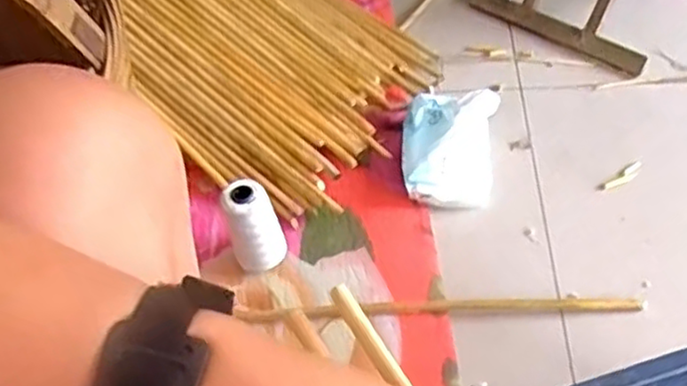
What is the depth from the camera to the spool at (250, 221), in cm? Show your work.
Opposite edges: (236, 180), (269, 271)
True span parallel to the image plane ≈ 10.4 cm
Span in the image = sqrt((269 - 236)^2 + (271 - 180)^2) = 97 px
Focal length ≈ 700 px
Depth = focal length * true span / span in the image = 700 * 10.4 / 97 = 75.1 cm
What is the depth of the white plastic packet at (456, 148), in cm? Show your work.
Opposite edges: (450, 94), (450, 210)
True span parallel to the image plane ≈ 14.1 cm
Span in the image = 210 - 94 = 116 px
Depth = focal length * true span / span in the image = 700 * 14.1 / 116 = 85.1 cm
